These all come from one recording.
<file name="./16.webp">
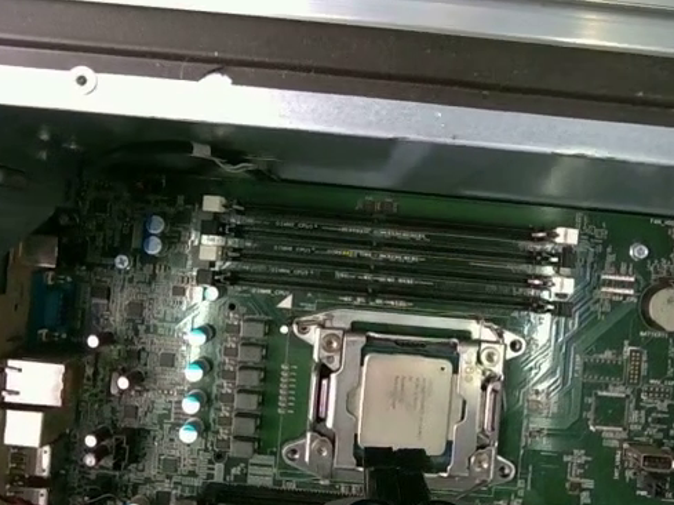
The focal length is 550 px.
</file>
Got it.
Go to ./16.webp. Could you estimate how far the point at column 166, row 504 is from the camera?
242 millimeters

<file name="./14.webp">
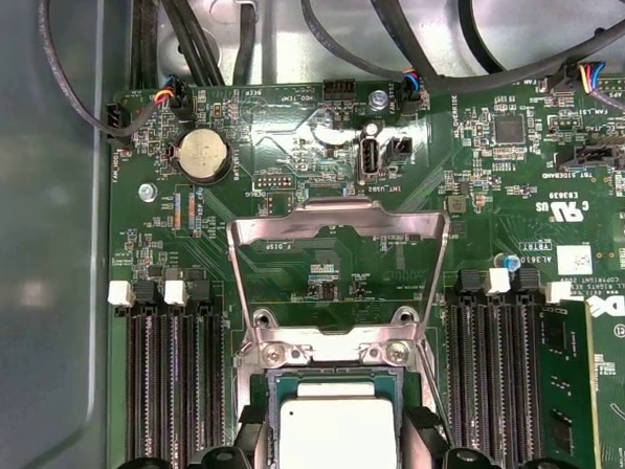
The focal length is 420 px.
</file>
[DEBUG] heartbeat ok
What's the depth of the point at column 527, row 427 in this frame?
153 millimeters

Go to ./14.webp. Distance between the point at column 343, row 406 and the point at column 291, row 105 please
119 millimeters

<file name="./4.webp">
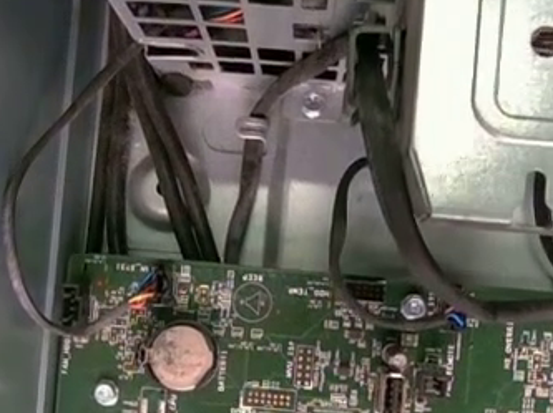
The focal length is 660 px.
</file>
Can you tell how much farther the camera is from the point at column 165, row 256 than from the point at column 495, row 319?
38 millimeters

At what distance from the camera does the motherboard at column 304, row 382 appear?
202 millimeters

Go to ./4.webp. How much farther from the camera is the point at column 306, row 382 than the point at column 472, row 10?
71 millimeters

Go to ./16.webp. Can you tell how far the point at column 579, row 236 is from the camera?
241 millimeters

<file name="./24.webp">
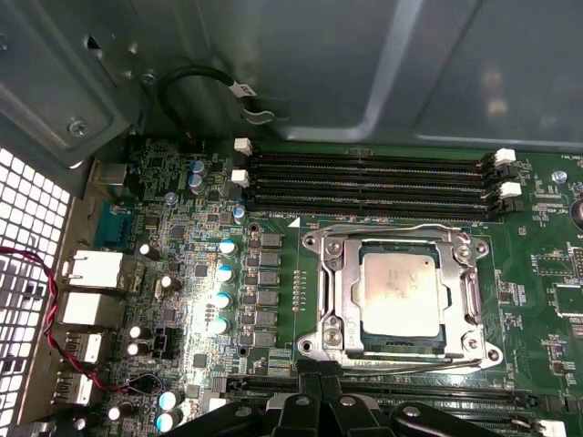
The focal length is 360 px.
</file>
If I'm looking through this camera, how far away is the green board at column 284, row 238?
202 millimeters

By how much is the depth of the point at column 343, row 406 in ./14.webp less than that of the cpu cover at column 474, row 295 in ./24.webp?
35 millimeters

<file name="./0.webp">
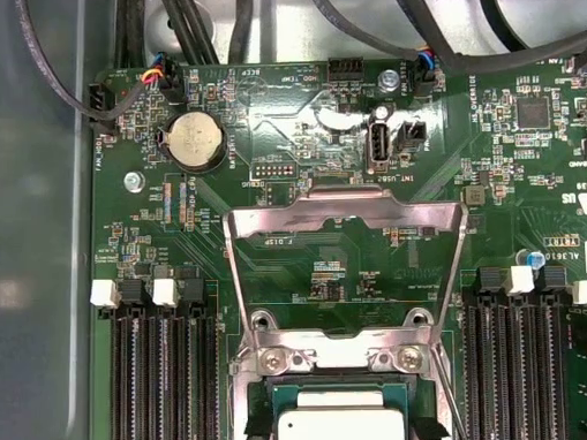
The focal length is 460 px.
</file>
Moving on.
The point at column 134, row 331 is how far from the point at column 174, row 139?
69 millimeters

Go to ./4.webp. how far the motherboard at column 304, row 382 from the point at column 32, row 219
94 millimeters

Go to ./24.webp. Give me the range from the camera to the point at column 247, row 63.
169 millimeters

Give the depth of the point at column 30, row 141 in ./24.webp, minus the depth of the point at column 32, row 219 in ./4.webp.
-47 millimeters

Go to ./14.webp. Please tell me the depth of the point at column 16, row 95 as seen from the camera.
121 millimeters

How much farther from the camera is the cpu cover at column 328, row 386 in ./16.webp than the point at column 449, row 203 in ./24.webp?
31 millimeters

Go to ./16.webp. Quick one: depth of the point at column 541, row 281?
234 millimeters

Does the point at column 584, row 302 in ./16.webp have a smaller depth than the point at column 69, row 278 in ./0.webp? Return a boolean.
False

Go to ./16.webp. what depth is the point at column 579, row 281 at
241 millimeters

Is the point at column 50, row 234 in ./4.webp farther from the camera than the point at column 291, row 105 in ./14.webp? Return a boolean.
True

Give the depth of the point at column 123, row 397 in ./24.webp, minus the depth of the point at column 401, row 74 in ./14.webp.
28 millimeters

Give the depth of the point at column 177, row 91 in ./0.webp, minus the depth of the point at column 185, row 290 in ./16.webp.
-76 millimeters

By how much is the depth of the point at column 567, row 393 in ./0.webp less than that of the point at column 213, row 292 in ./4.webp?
61 millimeters

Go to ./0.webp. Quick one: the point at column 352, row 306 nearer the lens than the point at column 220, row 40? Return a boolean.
True

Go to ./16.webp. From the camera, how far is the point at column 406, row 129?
93 millimeters

